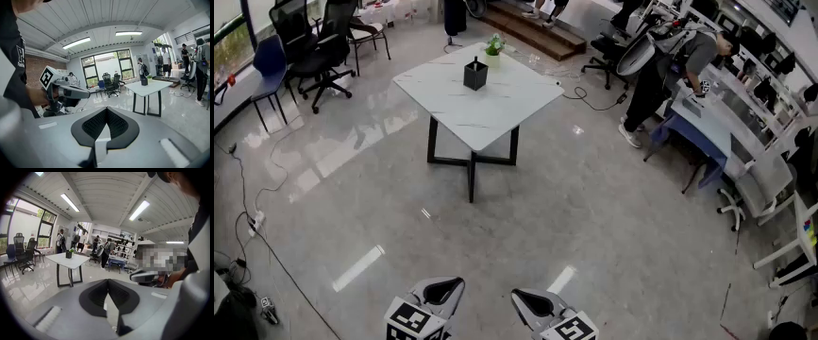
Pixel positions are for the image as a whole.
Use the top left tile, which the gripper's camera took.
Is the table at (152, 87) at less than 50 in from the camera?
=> Yes
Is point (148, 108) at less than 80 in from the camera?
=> Yes
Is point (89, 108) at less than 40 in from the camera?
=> No
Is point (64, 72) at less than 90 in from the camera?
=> No
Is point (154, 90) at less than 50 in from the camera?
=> Yes
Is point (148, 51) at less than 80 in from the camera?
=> No
